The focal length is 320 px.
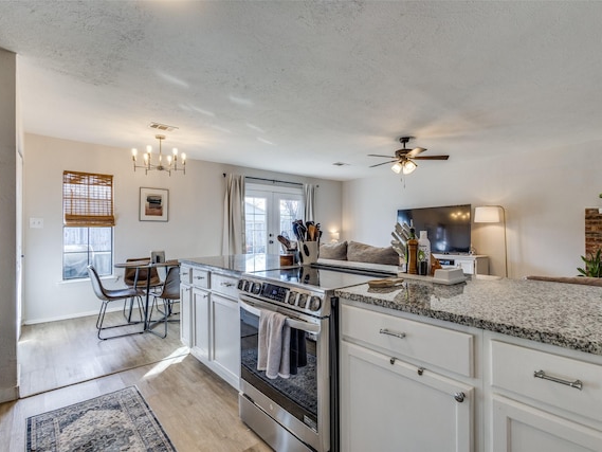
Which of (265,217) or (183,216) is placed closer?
(183,216)

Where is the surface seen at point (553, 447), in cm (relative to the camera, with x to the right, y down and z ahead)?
(70, 61, 85)

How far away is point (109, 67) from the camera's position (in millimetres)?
2354

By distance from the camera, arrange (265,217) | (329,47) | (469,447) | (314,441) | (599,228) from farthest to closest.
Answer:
1. (265,217)
2. (599,228)
3. (329,47)
4. (314,441)
5. (469,447)

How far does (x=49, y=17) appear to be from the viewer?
1828 millimetres

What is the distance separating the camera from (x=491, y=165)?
5.12 metres

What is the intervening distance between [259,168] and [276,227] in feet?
4.07

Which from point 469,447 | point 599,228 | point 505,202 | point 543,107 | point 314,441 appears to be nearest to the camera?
point 469,447

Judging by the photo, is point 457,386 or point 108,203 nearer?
point 457,386

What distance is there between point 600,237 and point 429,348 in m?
4.49

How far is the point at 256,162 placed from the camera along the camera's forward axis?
5652 millimetres

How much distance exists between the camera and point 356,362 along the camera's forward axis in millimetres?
1392

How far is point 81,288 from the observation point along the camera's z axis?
14.8 feet

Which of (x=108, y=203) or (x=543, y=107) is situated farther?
(x=108, y=203)

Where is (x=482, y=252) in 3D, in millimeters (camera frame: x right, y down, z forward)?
(3080, 446, 5221)

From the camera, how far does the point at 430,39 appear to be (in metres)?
1.94

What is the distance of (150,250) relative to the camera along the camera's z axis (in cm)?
504

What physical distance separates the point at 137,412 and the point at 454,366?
6.79 feet

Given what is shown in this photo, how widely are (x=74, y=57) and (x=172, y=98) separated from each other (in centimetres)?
77

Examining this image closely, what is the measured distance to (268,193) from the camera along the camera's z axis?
652 cm

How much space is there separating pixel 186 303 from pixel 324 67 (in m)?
2.30

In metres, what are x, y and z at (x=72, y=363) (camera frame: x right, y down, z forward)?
(-2.04, 1.23, 2.92)

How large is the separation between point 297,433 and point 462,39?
8.05 feet
